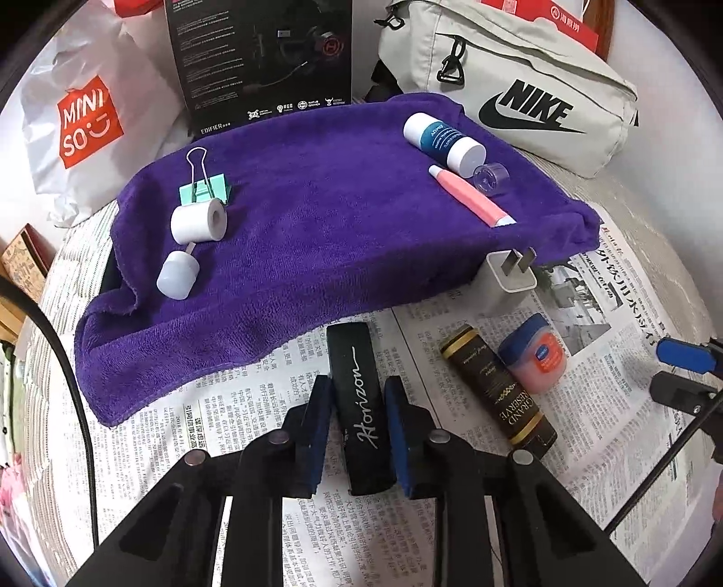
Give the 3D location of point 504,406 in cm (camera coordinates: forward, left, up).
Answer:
(11.1, -6.9, -4.3)

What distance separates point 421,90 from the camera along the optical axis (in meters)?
0.24

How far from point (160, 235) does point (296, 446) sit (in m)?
0.20

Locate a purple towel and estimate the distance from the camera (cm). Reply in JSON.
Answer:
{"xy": [307, 235], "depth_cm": 16.9}

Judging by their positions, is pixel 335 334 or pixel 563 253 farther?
pixel 563 253

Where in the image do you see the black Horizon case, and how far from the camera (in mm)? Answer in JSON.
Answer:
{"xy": [360, 408], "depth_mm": 110}

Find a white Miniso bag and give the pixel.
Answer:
(85, 127)

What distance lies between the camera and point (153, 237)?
0.17 meters

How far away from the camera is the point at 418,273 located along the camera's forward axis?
128 mm

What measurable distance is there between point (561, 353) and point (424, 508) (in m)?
0.10

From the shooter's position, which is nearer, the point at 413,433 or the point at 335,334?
the point at 413,433

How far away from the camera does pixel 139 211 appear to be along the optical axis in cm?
15.9

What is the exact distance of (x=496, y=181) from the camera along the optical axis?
6.99 inches

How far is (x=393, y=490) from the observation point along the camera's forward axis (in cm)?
10.3

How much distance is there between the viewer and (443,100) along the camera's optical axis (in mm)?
228

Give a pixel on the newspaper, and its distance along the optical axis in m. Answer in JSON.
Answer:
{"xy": [253, 420], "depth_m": 0.119}

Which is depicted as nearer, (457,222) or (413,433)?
(413,433)

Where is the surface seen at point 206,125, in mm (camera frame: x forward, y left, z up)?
(252, 191, 238)

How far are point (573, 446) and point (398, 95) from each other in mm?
361

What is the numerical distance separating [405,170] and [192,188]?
6.86 inches

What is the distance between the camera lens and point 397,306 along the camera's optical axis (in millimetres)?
149
